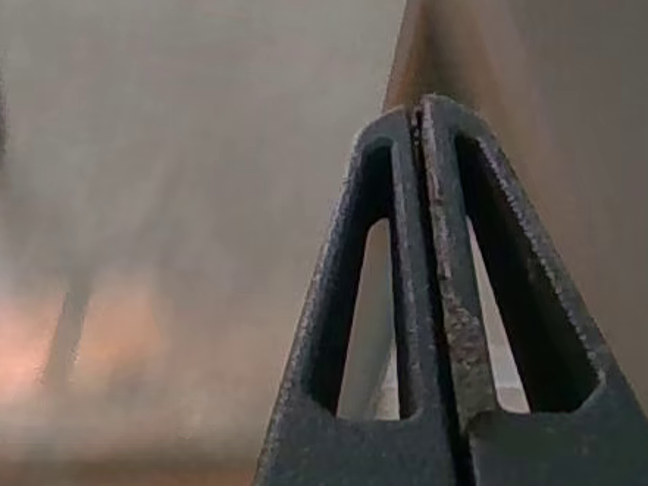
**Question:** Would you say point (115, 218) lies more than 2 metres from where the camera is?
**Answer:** no

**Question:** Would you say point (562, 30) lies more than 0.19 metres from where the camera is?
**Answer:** yes

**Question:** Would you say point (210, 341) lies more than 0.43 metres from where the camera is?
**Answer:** yes

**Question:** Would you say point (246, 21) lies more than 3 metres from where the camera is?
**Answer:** no

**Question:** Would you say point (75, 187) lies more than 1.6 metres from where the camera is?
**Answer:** no

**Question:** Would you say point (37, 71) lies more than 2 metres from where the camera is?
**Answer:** no

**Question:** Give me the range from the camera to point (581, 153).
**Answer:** Looks like 0.272 metres.

